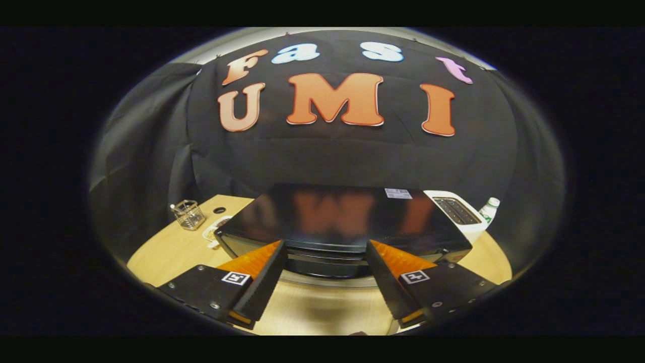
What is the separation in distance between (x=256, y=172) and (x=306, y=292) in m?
0.575

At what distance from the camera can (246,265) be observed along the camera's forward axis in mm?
99

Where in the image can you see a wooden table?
(171,252)

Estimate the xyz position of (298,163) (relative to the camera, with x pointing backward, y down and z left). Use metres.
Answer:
(-0.604, -0.105, 0.106)

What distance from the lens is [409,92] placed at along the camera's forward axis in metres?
0.409

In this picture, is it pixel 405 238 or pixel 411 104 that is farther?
pixel 411 104

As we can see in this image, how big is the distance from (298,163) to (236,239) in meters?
0.453

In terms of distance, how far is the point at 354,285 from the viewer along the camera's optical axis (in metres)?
0.278

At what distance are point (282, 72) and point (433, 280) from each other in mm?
684

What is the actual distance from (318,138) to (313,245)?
450 millimetres

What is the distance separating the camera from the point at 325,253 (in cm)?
17.5

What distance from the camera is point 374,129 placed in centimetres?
49.5

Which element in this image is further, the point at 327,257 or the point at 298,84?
the point at 298,84

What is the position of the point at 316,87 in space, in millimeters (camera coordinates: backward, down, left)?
(-448, -378, 35)

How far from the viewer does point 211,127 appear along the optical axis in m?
0.595

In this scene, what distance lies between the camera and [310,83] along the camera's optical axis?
444 mm

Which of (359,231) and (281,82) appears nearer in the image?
(359,231)

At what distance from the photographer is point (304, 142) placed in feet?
1.827
